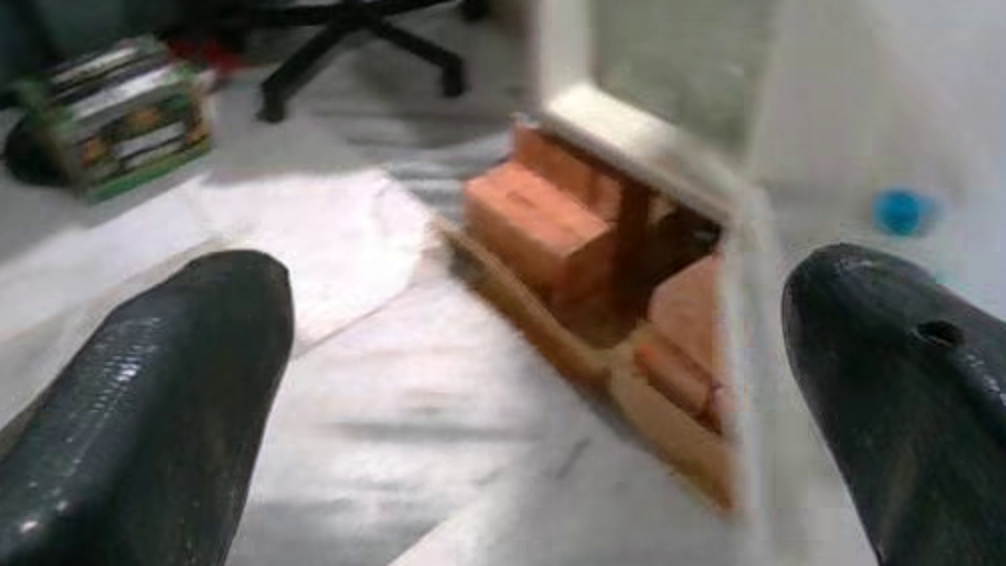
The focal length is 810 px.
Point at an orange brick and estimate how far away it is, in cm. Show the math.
Location: (531, 223)
Edge pixels: (475, 183), (605, 283)
Apparent size = √((605 - 475)² + (283 - 183)²) = 164 px
True size ≈ 22.1 cm
Distance from the camera = focal length × true size / apparent size = 810 × 22.1 / 164 = 109.2 cm
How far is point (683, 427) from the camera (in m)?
0.887
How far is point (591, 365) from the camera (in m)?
0.970
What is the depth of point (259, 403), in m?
0.092
